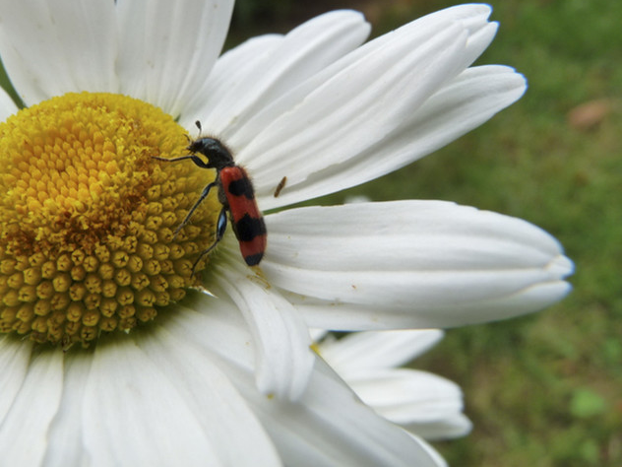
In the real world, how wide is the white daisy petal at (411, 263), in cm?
Looks like 1 cm.

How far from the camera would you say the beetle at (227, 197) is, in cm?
9 cm.

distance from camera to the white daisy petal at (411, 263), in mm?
Close to 83 mm.

